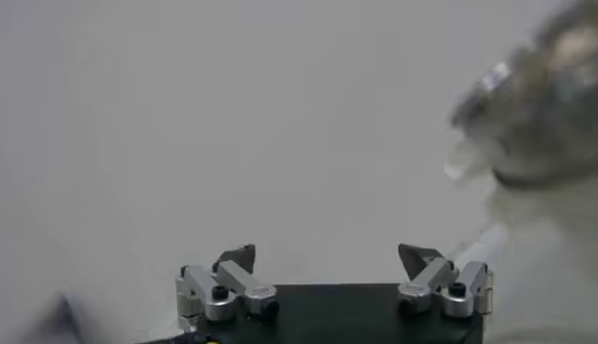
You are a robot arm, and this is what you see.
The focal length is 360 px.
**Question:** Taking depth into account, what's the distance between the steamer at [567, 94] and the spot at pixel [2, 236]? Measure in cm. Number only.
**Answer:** 104.4

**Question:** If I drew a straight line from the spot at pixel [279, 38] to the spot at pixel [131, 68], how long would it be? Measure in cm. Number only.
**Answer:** 31.2

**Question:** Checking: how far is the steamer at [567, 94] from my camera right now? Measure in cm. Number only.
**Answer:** 21.8

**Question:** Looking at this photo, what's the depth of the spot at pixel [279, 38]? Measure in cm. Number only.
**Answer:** 65.9

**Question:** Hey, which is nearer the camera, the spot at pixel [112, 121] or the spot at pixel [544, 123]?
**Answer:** spot at pixel [544, 123]

